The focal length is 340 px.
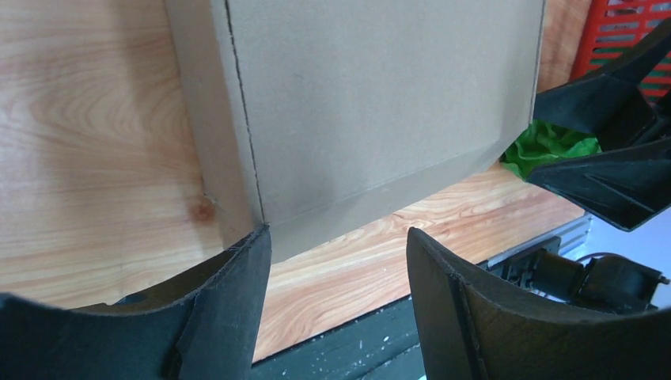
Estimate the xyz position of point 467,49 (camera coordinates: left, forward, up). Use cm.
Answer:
(-7.7, 20.8, 8.8)

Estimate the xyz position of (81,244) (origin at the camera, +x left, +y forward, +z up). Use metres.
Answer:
(0.122, 0.158, -0.024)

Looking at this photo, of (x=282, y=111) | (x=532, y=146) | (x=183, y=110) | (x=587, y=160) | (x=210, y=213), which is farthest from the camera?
(x=532, y=146)

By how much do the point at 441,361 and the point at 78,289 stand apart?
167 millimetres

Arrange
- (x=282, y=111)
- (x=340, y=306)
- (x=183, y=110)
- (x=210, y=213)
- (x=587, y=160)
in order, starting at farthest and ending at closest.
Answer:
(x=340, y=306)
(x=587, y=160)
(x=210, y=213)
(x=183, y=110)
(x=282, y=111)

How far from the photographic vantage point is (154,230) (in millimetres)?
177

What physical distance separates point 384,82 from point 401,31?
2.7 cm

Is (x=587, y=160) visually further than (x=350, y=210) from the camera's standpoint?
Yes

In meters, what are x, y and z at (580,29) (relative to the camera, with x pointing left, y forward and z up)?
(-0.326, 0.462, 0.224)

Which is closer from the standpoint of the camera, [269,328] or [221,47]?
[221,47]

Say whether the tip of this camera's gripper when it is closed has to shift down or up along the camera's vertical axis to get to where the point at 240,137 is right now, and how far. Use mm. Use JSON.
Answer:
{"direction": "up", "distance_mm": 39}

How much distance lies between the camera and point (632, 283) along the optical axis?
17.04 inches

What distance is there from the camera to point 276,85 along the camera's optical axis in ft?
0.446

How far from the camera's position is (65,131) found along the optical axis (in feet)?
0.474

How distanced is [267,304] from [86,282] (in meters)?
0.108

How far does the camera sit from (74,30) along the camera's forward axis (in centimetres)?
13.8

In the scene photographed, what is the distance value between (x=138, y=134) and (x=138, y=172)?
0.018 m

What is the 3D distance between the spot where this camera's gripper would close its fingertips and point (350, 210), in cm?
3.9

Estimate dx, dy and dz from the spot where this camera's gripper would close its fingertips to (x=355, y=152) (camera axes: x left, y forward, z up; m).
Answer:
(-0.008, 0.021, 0.038)

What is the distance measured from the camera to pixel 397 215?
0.305 metres

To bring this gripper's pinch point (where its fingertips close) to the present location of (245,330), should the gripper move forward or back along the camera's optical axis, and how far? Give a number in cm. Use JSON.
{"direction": "back", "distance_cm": 4.1}

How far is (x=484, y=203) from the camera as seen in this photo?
405 mm

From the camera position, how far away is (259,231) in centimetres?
13.4

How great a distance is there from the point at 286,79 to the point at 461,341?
0.111 meters

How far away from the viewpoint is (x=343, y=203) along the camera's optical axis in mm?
175

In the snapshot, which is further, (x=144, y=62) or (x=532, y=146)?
(x=532, y=146)

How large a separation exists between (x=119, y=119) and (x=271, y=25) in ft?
0.281
